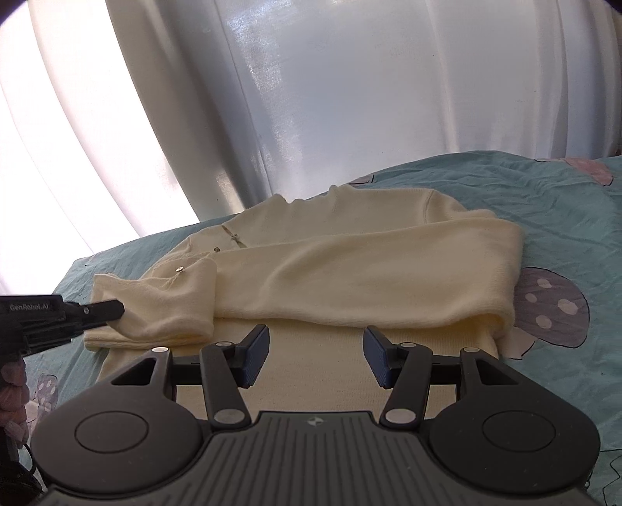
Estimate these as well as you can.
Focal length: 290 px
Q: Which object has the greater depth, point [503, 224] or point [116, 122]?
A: Point [116, 122] is further away.
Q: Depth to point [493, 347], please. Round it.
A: Point [493, 347] sits about 6 inches away.
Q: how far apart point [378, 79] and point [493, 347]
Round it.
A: I'd say 16 inches.
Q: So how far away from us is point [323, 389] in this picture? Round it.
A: I'd estimate 7 inches.
